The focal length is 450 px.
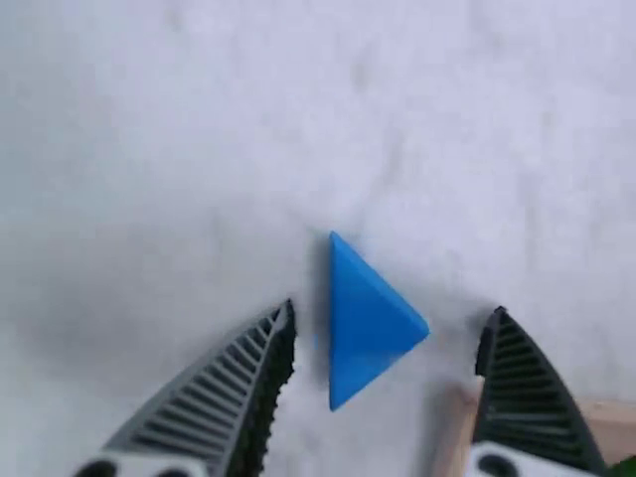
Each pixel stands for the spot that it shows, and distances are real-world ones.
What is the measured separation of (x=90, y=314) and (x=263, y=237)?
51 mm

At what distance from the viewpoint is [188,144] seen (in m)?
0.108

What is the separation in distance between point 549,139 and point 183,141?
0.287 ft

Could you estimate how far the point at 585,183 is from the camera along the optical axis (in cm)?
11.1

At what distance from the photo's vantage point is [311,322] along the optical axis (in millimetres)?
120

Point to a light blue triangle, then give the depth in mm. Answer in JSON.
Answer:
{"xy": [368, 322], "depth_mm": 110}

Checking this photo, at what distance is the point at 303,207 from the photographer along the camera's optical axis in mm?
112

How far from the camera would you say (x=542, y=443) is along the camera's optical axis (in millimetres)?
80

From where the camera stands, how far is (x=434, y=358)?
12.3 cm

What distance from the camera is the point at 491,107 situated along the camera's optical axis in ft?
0.349

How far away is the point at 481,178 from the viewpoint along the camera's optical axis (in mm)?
110

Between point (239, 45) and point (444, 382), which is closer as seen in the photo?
point (239, 45)

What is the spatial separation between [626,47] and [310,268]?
0.091 meters

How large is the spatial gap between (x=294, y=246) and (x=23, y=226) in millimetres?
68

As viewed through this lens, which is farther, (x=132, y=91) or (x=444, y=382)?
(x=444, y=382)

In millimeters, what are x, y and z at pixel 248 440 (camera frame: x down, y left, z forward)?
(38, 13, 85)

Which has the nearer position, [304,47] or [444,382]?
[304,47]

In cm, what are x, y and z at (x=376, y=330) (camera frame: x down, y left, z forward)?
(2.2, -1.4, 11.0)
